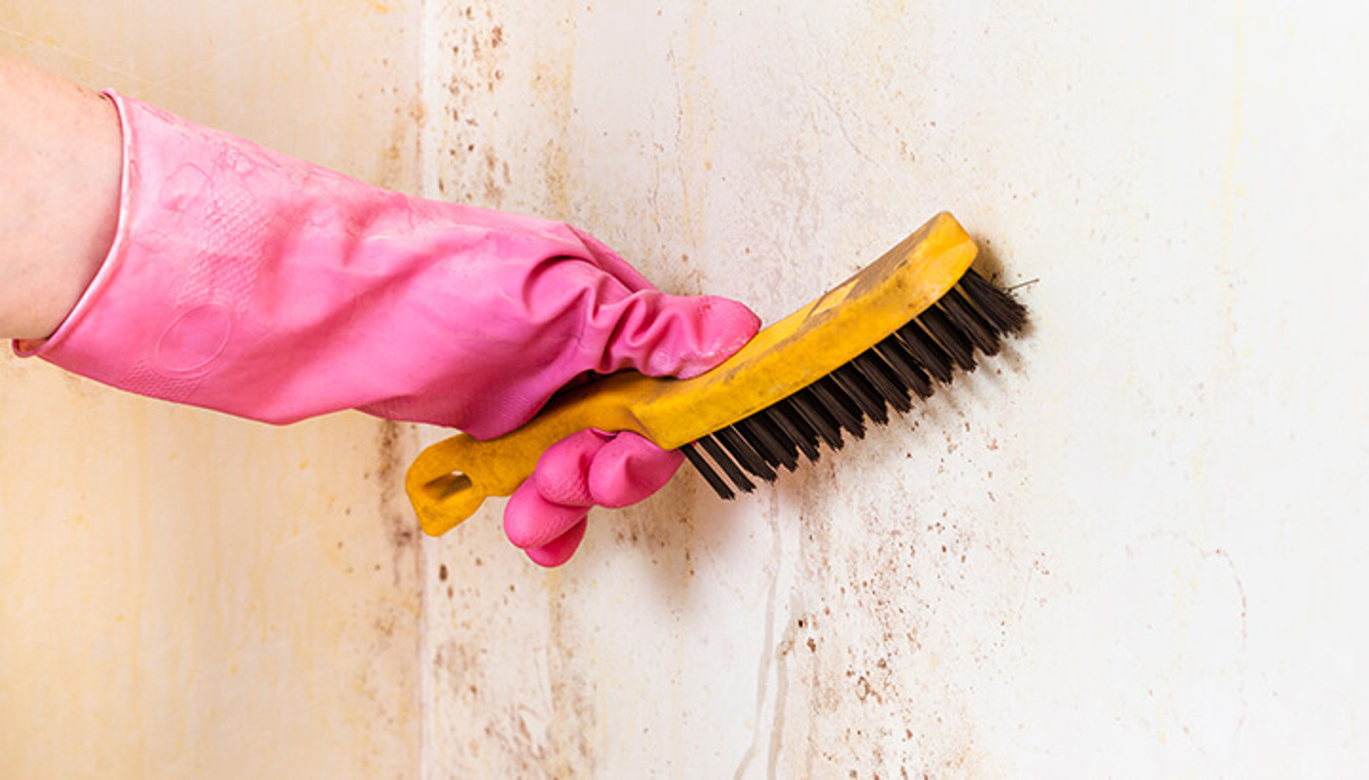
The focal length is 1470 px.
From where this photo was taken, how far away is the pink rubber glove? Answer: 0.585 m
